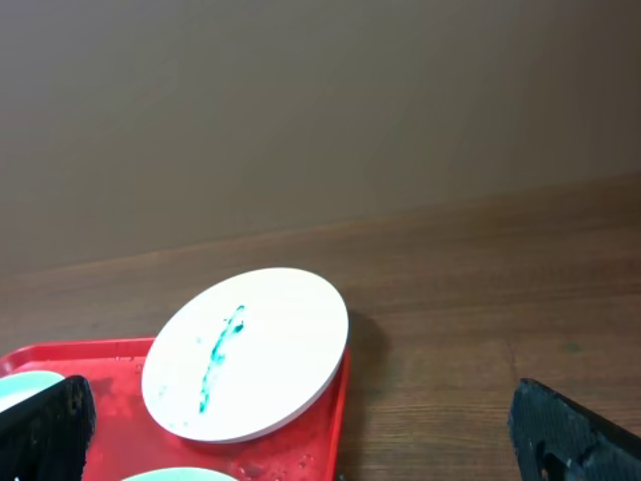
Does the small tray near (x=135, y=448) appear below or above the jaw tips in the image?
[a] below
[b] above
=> a
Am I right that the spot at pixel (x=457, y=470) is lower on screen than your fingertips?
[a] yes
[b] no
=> a
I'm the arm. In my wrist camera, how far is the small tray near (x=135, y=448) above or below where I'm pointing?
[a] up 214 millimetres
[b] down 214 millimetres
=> b
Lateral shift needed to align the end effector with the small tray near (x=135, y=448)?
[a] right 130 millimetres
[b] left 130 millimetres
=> b
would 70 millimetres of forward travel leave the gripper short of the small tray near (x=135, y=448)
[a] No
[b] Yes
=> b
